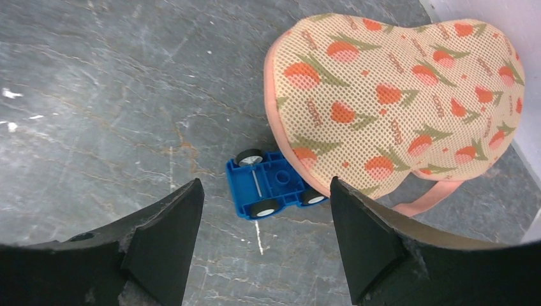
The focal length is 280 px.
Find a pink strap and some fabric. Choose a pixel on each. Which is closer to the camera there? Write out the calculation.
Pink strap: at (442, 189), depth ~ 34.5 cm
Fabric: at (393, 99), depth ~ 23.4 cm
Compare the depths: 23.4 < 34.5
Closer to the camera: fabric
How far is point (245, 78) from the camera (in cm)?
26.2
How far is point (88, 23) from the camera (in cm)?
21.8
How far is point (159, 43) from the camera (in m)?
0.235
